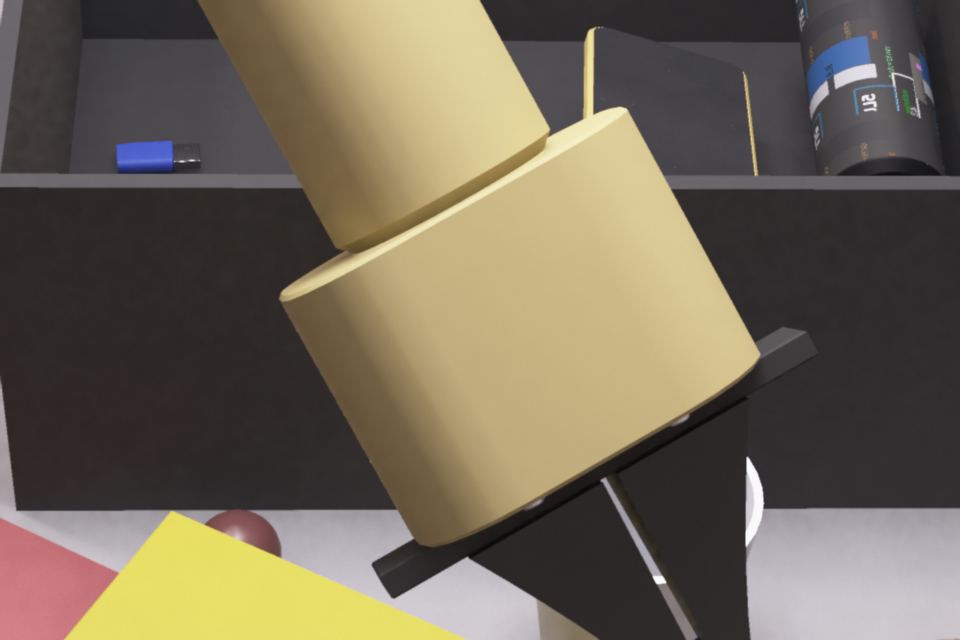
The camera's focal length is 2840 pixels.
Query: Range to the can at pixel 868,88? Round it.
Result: The distance between the lens and the can at pixel 868,88 is 1.19 meters.
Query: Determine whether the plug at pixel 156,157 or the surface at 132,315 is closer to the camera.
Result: Comparing how far the plug at pixel 156,157 and the surface at 132,315 are from the camera, the nearer is the surface at 132,315.
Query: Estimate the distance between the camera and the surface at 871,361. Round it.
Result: The distance from the camera to the surface at 871,361 comes out to 1.08 meters.
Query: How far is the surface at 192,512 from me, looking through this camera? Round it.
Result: The surface at 192,512 appears at a camera distance of 1.12 meters.
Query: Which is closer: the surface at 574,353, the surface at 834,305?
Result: In this photo, of the surface at 574,353 and the surface at 834,305, the one closer to the camera is the surface at 574,353.
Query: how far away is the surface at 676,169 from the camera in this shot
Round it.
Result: From the lens, the surface at 676,169 is about 1.14 meters away.
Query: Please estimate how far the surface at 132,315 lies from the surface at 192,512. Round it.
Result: The direct distance between the surface at 132,315 and the surface at 192,512 works out to 0.11 meters.
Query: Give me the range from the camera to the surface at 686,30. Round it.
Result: The scene depth at the surface at 686,30 is 1.33 meters.
